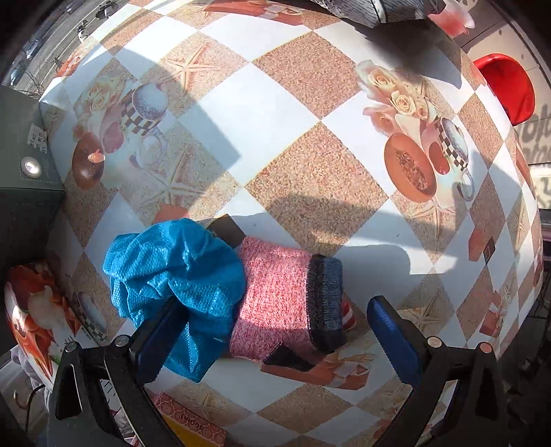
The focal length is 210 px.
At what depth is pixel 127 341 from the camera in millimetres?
62

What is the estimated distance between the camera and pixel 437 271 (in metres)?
0.131

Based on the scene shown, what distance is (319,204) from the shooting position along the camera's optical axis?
0.397 feet

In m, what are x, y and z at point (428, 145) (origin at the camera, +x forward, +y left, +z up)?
(0.121, -0.115, 0.068)

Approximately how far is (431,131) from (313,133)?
102mm

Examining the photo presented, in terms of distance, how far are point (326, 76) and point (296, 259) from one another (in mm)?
123

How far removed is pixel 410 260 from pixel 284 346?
10.4cm

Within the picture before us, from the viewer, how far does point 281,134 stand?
11.5cm

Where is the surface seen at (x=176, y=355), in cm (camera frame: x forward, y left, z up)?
(9.4, 5.6, -6.7)

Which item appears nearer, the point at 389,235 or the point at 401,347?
the point at 401,347

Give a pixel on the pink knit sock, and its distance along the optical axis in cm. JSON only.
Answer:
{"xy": [279, 302], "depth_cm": 9.4}

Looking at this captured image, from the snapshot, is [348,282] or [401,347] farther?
[348,282]

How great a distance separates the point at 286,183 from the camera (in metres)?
0.119

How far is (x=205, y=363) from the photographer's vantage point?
0.321 ft

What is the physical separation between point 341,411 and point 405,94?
280mm

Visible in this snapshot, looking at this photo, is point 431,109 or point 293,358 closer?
point 293,358

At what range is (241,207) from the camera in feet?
0.389

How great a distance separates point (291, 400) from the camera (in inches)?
5.33
